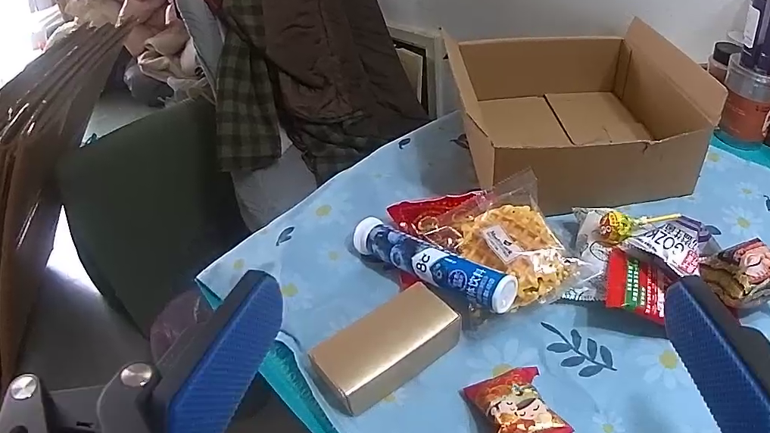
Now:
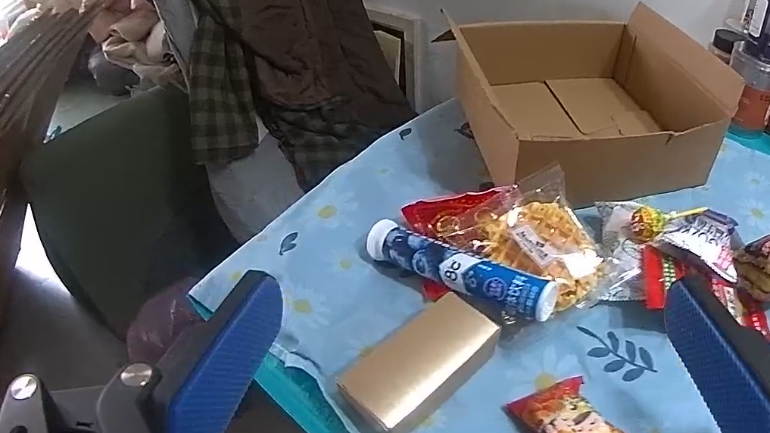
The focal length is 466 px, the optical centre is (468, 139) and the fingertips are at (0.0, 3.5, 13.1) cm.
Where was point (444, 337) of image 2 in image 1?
[408, 322]
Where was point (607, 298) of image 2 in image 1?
[571, 297]
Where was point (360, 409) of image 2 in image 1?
[326, 379]
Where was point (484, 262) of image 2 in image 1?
[451, 256]
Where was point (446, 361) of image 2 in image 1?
[406, 343]
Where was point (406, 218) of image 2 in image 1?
[391, 217]
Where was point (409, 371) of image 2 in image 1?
[373, 350]
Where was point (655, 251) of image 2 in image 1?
[622, 254]
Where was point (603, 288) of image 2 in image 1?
[568, 286]
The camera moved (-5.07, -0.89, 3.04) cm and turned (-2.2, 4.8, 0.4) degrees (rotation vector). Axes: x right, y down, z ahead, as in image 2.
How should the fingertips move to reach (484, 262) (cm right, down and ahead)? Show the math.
In image 1: (451, 256)
Lens distortion: small
Without the rotation = (451, 256) rotated by (2.2, -4.8, -0.4) degrees = (413, 238)
Disparity in x = 413 − 484 = -71 px
Pixels from centre = 413 − 468 = -55 px
Depth = (focal length × move right − pixels from centre × move ahead) ÷ disparity = (466 × (-5.07) − (-55) × 3.04) ÷ (-71) = (-2362.62 − (-167.2)) ÷ (-71) = -2195.42 ÷ (-71) = 30.9 cm
Right of the camera ≈ 1.1 cm
Down from the camera ≈ 8.3 cm
Offset = (right, down, depth) − fingertips = (1.1, 8.3, 30.9) − (0.0, 3.5, 13.1) = (1.1, 4.8, 17.8) cm
If I closed now, would that point be between the fingertips? no
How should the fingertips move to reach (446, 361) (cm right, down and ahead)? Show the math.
In image 1: (406, 343)
Lens distortion: significant, but it mostly cancels in the depth
Without the rotation = (406, 343) rotated by (2.2, -4.8, -0.4) degrees = (368, 325)
Disparity in x = 368 − 446 = -78 px
Pixels from centre = 368 − 468 = -100 px
Depth = (focal length × move right − pixels from centre × move ahead) ÷ disparity = (466 × (-5.07) − (-100) × 3.04) ÷ (-78) = (-2362.62 − (-304)) ÷ (-78) = -2058.62 ÷ (-78) = 26.4 cm
Right of the camera ≈ -1.4 cm
Down from the camera ≈ 13.7 cm
Offset = (right, down, depth) − fingertips = (-1.4, 13.7, 26.4) − (0.0, 3.5, 13.1) = (-1.4, 10.2, 13.3) cm
If I closed now, would that point be between the fingertips? no
